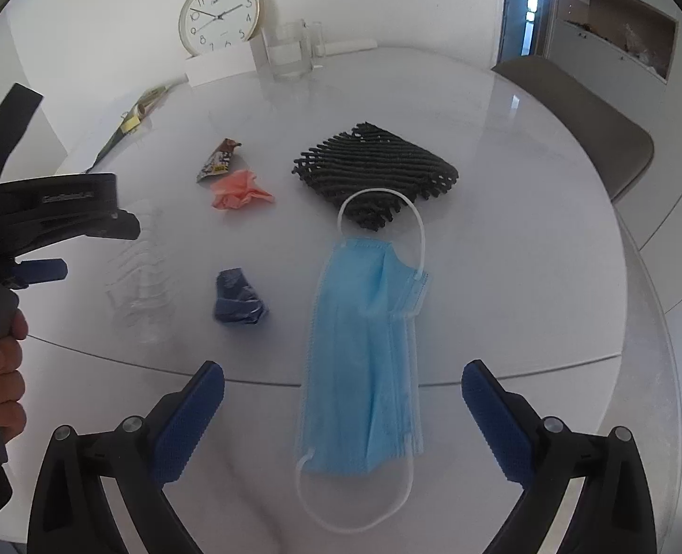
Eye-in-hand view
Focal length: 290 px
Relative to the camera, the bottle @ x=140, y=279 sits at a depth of 23.8cm.
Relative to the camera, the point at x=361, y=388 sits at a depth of 14.2cm.
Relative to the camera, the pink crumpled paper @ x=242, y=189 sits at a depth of 25.6cm.
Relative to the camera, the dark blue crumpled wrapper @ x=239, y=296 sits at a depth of 18.0cm.
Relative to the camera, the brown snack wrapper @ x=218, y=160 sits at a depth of 29.2cm.
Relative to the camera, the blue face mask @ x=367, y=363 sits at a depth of 14.4cm.
